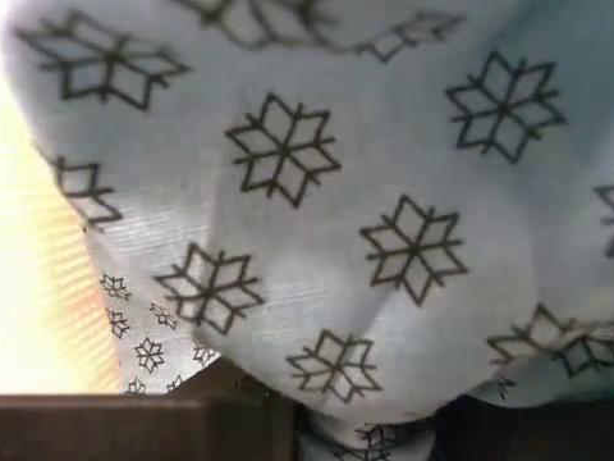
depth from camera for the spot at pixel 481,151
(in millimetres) ~51 millimetres
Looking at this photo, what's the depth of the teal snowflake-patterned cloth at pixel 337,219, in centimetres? ~5.5 centimetres
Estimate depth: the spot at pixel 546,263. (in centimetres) ~5.0 centimetres
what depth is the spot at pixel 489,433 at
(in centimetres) ~6.6 centimetres
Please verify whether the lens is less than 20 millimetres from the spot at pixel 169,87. No
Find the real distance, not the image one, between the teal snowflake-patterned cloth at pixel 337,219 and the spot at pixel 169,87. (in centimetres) ~2.7 centimetres
